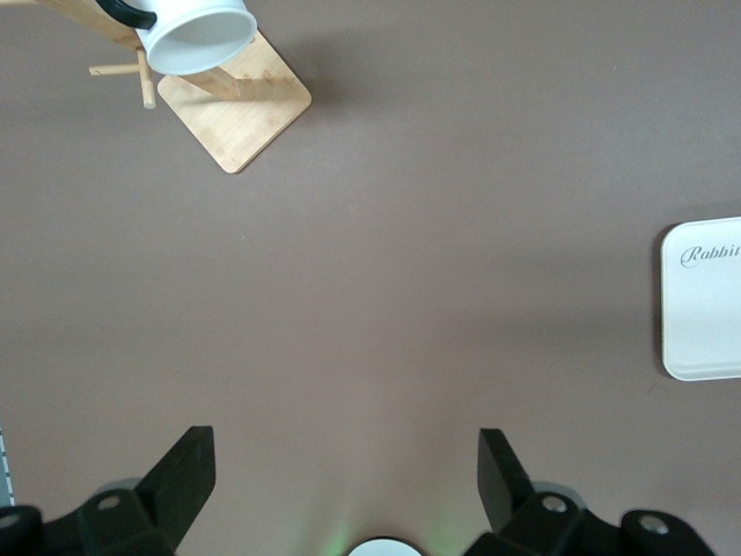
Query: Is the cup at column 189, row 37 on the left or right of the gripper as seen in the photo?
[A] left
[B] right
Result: A
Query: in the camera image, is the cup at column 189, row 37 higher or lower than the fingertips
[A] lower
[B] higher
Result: B
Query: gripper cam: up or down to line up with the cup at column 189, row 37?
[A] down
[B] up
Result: B
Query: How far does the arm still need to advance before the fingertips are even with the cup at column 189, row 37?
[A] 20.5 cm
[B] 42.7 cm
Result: A
